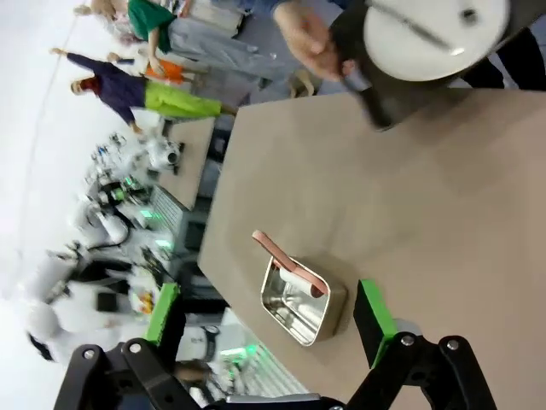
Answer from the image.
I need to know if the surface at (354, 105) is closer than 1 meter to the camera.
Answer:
yes
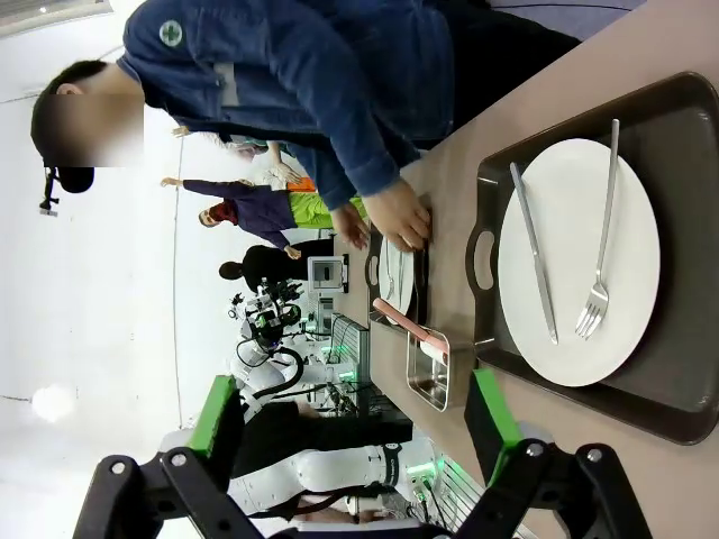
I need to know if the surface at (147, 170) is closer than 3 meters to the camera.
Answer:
no
